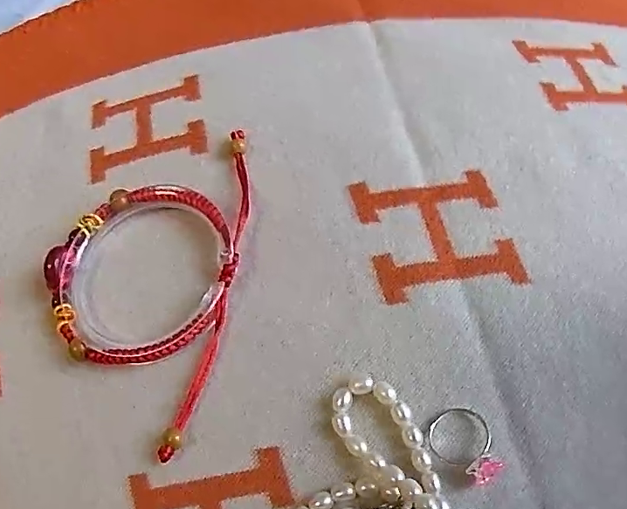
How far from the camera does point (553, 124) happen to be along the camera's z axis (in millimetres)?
185

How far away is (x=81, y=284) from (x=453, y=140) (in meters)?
0.133

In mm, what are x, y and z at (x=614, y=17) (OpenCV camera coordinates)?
(138, -130, 222)

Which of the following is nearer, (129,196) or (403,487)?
(403,487)

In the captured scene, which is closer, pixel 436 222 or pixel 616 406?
pixel 616 406

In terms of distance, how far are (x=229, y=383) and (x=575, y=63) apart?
0.187 m

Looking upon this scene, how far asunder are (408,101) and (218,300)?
0.325 feet

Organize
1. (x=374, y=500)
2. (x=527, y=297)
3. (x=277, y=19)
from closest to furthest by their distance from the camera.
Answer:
1. (x=374, y=500)
2. (x=527, y=297)
3. (x=277, y=19)

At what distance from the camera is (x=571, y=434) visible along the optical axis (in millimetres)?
132

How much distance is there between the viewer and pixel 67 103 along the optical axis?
210mm

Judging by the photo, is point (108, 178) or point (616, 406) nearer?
point (616, 406)

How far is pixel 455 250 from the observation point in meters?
0.161

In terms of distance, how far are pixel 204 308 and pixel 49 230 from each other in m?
0.074

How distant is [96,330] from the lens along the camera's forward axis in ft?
0.520

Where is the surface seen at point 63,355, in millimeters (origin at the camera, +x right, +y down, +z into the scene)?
(-80, 27, 156)

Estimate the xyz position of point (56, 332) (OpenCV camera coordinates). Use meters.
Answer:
(-0.084, 0.020, 0.160)

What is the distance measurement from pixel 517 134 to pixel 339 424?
0.395 ft

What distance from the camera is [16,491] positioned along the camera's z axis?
5.40 inches

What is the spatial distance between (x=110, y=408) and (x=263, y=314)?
5.3 centimetres

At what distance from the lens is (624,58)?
206mm

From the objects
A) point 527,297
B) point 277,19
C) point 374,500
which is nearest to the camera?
point 374,500

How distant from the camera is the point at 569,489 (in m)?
0.124

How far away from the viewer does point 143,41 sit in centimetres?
22.3
